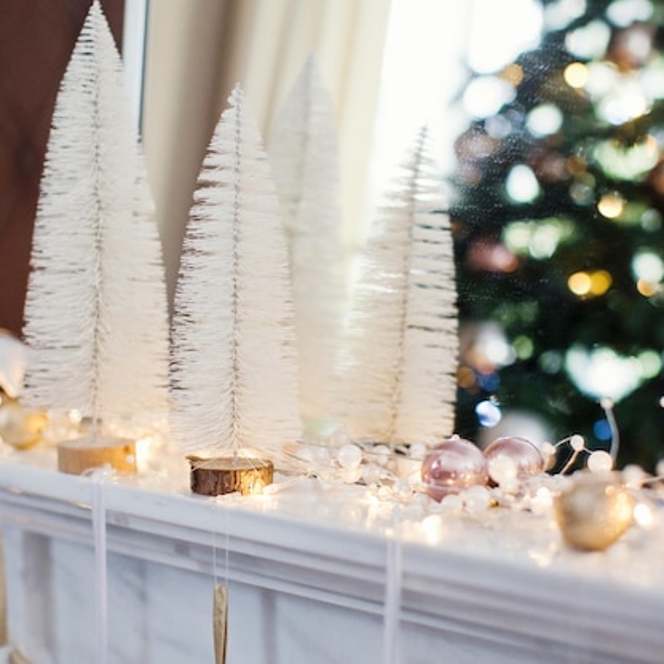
50 cm — is the pink ornament ball at (x=454, y=468) closer than that to the camera?
(A) No
(B) Yes
(A) No
Where along the depth axis is the tall white christmas tree decoration at (x=235, y=307), counting from the camera?
(A) 72.0 cm
(B) 116.2 cm
(B) 116.2 cm
Is the distance from the camera to the wooden log slice stand at (x=230, y=474) smaller than the distance from the camera to the gold ornament ball at (x=594, y=511)?
(A) Yes
(B) No
(B) No
